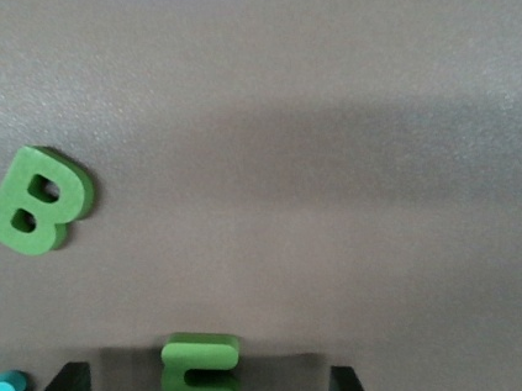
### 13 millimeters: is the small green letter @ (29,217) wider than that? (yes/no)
Yes

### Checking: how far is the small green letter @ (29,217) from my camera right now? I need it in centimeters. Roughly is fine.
15 centimeters

